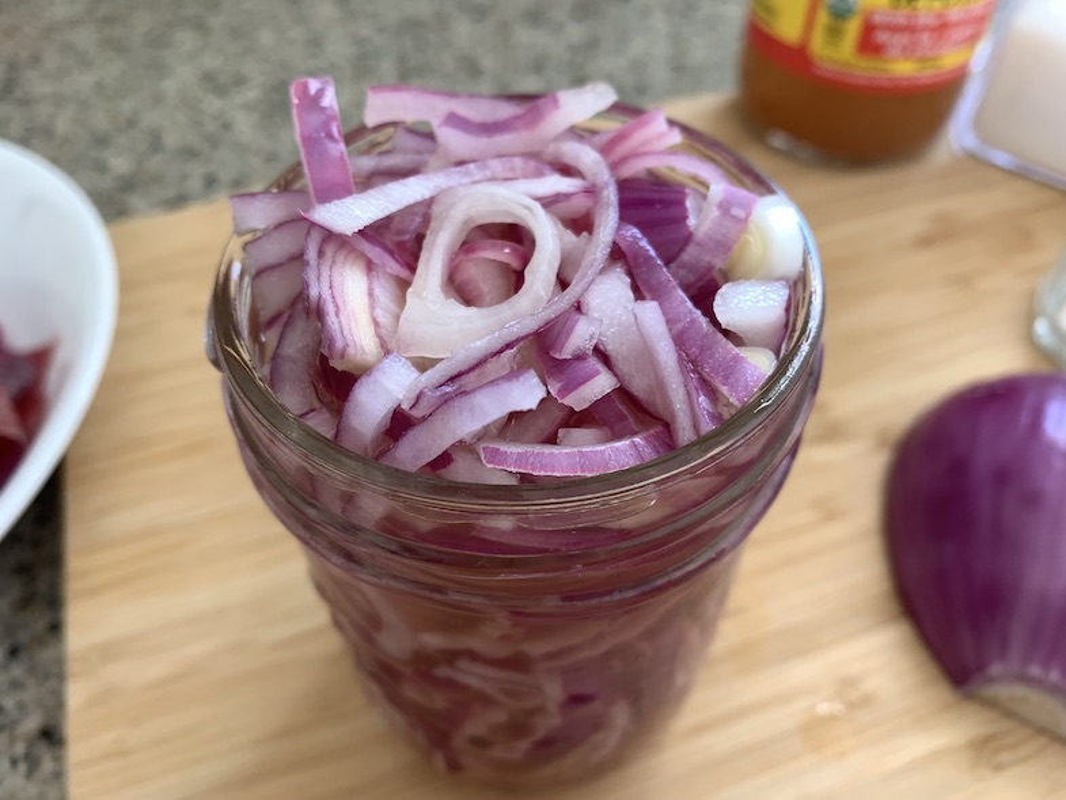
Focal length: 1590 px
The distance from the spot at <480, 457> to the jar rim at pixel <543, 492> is 1.1 centimetres.
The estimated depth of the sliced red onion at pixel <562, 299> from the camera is 19.7 centimetres.
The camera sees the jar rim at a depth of 18.7 centimetres.
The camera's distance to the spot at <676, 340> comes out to 20.1 centimetres.
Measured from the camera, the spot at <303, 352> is 20.6 centimetres away.
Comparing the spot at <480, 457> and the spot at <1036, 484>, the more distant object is the spot at <1036, 484>.
